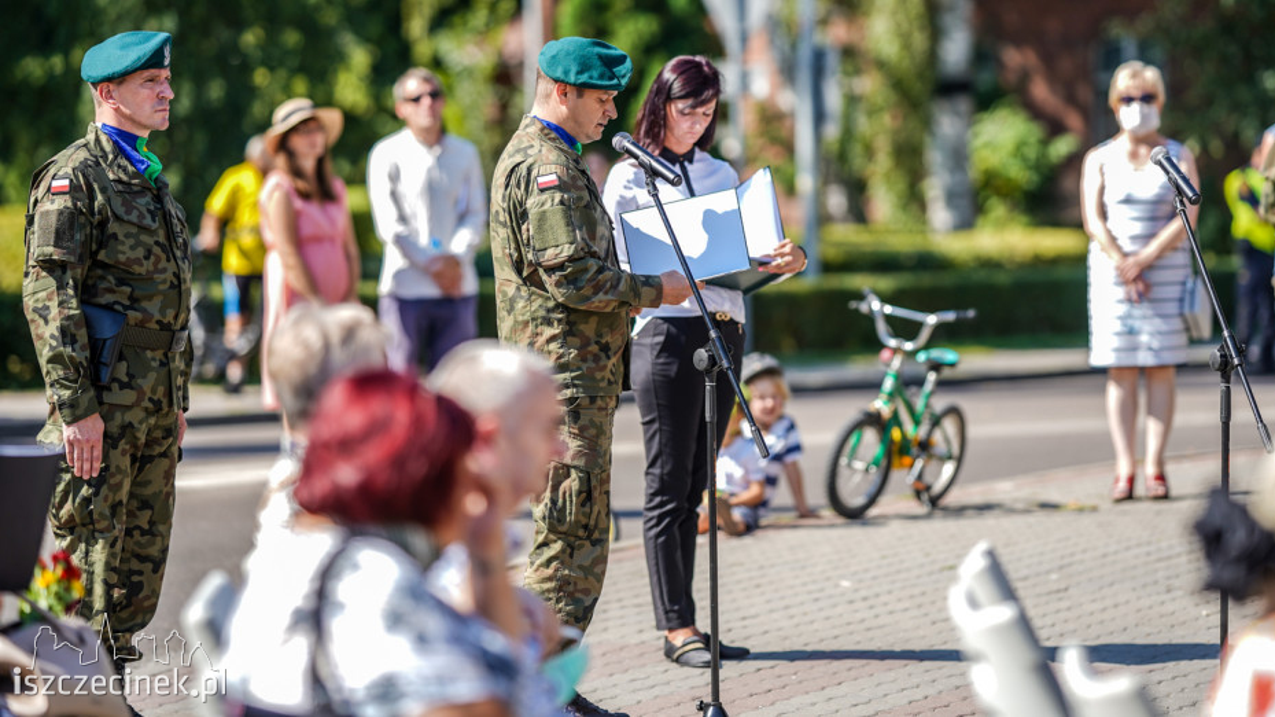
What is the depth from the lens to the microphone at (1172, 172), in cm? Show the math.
Edges: (1154, 148), (1196, 205)
Real size parallel to the image plane ~ 24.9 cm
Apparent size = sqrt((1196 - 1154)**2 + (205 - 148)**2) = 71 px
Focal length ~ 3330 px
Distance from the camera = focal length * real size / apparent size = 3330 * 24.9 / 71 = 1167.8 cm
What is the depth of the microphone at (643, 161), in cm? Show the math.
Edges: (614, 135), (680, 186)
Real size parallel to the image plane ~ 26.0 cm
Apparent size = sqrt((680 - 614)**2 + (186 - 135)**2) = 83 px
Distance from the camera = focal length * real size / apparent size = 3330 * 26.0 / 83 = 1043.1 cm
